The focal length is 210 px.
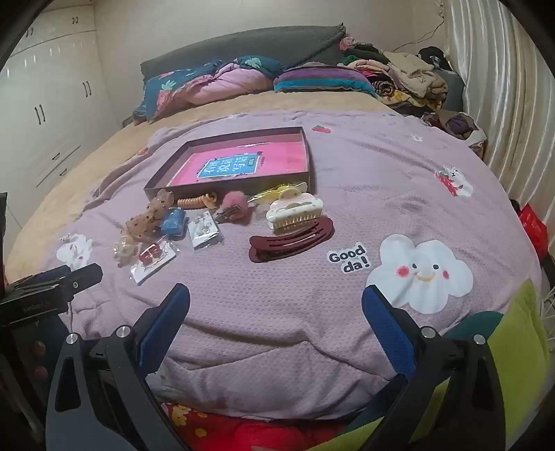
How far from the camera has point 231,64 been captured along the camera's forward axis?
3.716ft

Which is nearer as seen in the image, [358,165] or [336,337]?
[336,337]

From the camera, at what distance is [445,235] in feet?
0.755

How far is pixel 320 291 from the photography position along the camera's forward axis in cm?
20.9

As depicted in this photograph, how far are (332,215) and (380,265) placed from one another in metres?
0.096

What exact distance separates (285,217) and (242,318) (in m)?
0.134

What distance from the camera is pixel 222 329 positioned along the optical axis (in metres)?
0.188

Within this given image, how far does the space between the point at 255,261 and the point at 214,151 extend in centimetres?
36.6

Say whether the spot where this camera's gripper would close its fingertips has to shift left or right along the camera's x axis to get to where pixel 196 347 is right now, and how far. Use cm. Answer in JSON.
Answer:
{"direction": "left", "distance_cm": 8.4}

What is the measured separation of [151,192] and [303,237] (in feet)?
0.938

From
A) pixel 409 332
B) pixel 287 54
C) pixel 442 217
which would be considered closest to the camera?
pixel 409 332

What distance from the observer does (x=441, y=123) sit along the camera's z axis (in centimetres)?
102.0

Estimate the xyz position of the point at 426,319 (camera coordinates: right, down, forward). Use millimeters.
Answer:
(157, 95, 165)

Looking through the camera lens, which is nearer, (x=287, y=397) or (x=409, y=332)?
(x=409, y=332)

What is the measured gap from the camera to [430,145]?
1.370 ft

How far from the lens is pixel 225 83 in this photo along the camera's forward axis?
1124 mm

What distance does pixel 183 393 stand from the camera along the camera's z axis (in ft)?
0.582

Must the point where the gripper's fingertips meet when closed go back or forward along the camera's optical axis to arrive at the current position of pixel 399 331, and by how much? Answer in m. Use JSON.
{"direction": "back", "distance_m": 0.063}

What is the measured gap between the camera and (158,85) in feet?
3.432

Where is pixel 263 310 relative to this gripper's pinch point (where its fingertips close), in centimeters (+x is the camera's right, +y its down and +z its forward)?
(-1.3, 4.5, 7.1)

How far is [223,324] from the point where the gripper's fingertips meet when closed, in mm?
100

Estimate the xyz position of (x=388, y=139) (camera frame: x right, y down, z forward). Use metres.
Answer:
(0.281, -0.221, 0.445)

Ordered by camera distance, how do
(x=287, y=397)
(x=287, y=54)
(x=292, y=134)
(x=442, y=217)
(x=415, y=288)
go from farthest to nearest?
1. (x=287, y=54)
2. (x=292, y=134)
3. (x=442, y=217)
4. (x=415, y=288)
5. (x=287, y=397)

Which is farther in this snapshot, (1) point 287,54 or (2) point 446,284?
(1) point 287,54

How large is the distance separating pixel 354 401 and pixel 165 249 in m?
0.306

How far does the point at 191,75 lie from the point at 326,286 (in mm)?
1493

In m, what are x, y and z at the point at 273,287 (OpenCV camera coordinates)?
(-0.002, 0.063, 0.218)
